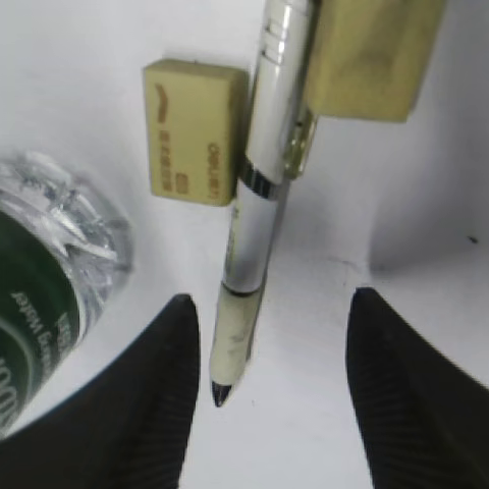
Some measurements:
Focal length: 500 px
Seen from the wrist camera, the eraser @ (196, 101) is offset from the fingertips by 17 mm left.
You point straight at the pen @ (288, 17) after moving 4 mm right and 70 mm up.
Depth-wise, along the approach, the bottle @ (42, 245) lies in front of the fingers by 12 mm.
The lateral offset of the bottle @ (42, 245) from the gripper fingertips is 56 mm left.
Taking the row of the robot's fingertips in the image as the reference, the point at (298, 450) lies below it.
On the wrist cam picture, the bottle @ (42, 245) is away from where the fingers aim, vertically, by 18 mm up.
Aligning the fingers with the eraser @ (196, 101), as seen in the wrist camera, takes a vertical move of 52 mm up.
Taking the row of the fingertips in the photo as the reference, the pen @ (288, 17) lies above it.
